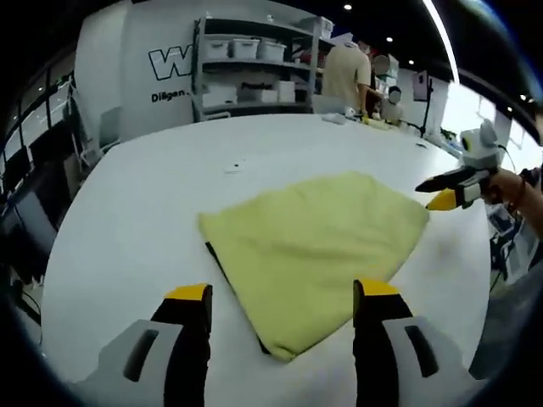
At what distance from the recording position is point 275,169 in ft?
1.28

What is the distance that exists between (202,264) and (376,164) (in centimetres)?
52.0

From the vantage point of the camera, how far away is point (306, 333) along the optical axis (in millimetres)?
132

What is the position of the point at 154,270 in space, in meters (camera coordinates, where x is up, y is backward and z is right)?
(-0.082, -0.171, -0.147)

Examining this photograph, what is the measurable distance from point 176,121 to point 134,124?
604mm

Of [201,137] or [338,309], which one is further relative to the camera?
[201,137]

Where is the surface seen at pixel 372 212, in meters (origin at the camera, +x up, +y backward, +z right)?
(-0.015, -0.279, 0.168)

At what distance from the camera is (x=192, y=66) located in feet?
5.42

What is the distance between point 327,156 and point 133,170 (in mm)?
544

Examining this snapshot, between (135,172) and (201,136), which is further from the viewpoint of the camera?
(201,136)

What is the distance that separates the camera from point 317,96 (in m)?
1.16

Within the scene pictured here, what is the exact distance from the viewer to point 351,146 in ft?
1.92

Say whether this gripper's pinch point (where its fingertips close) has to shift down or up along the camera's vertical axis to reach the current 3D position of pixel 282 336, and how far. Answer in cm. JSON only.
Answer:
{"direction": "down", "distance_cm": 6.8}

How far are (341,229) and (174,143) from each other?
1.926ft

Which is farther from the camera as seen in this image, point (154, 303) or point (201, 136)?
point (201, 136)

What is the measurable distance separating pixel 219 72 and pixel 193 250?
258.8 centimetres

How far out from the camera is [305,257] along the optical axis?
202 mm

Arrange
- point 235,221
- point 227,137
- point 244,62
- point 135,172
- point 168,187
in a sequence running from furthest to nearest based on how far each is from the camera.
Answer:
1. point 244,62
2. point 227,137
3. point 135,172
4. point 168,187
5. point 235,221

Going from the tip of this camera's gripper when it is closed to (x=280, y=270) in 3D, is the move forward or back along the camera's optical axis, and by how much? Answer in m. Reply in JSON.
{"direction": "forward", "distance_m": 0.060}

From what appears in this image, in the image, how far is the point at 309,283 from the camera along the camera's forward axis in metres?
0.18

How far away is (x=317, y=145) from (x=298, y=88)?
2151mm

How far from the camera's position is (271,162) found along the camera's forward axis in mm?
416

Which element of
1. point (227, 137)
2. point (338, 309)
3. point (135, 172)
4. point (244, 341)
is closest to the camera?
point (244, 341)

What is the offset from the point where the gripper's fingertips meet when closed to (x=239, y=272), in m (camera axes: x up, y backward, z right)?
(-0.022, -0.054, -0.036)

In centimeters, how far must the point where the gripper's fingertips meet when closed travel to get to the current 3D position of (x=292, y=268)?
7.1

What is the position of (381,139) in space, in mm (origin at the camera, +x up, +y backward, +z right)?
(330, -771, 544)

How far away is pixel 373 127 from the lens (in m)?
1.05
